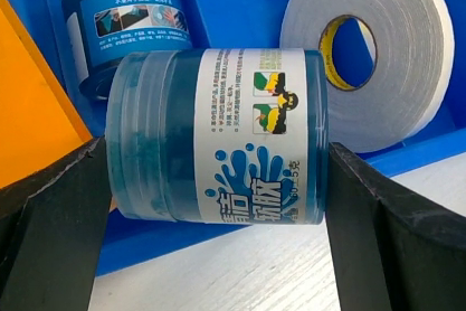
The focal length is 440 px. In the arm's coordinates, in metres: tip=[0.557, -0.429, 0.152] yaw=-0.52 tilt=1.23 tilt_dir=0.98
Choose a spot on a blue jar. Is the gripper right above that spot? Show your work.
Blue jar: at (216, 133)
Going straight down, the gripper lands at: (218, 150)
Offset right in the image ≈ -0.004 m
Offset up in the image ≈ 0.001 m
Image right, in the arm's axes = (cos(yaw), sin(yaw)) = (cos(-0.52), sin(-0.52)) = (0.868, -0.497)
Image up, in the arm's axes = (-sin(yaw), cos(yaw)) = (0.497, 0.868)
Move = offset right * image right + offset up * image up = -0.004 * (0.868, -0.497) + 0.001 * (0.497, 0.868) = (-0.003, 0.003) m
Target = tip + move = (0.557, -0.429) + (-0.003, 0.003) = (0.554, -0.426) m
Length of the move = sqrt((-0.003)^2 + 0.003^2) = 0.004 m
Lined up (within 0.02 m)? 0.004 < 0.02, so yes
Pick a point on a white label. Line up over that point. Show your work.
White label: at (250, 141)
Going straight down, the gripper lands at: (218, 150)
Offset right in the image ≈ 0.006 m
Offset up in the image ≈ -0.001 m
Image right, in the arm's axes = (cos(yaw), sin(yaw)) = (cos(-0.52), sin(-0.52)) = (0.868, -0.497)
Image up, in the arm's axes = (-sin(yaw), cos(yaw)) = (0.497, 0.868)
Move = offset right * image right + offset up * image up = 0.006 * (0.868, -0.497) + (-0.001) * (0.497, 0.868) = (0.005, -0.004) m
Target = tip + move = (0.557, -0.429) + (0.005, -0.004) = (0.562, -0.433) m
Length of the move = sqrt(0.005^2 + (-0.004)^2) = 0.006 m
Lined up to begin with (within 0.02 m)? 0.006 < 0.02, so yes
